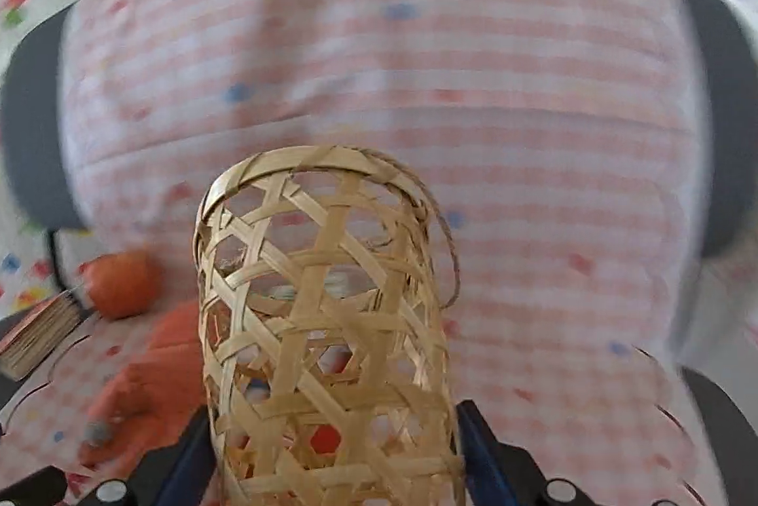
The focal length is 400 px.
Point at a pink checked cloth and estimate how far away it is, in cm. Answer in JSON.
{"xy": [522, 66], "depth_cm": 22.2}
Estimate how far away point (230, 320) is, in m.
0.099
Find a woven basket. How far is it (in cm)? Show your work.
Position in the image: (326, 350)
Edges: (212, 417), (448, 392)
Apparent span = sqrt((448 - 212)**2 + (417 - 392)**2) = 237 px
Physical span ~ 6.0 cm
Distance from the camera = focal length * physical span / apparent span = 400 * 6.0 / 237 = 10.1 cm
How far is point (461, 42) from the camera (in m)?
0.226
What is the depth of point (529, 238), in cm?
28.4
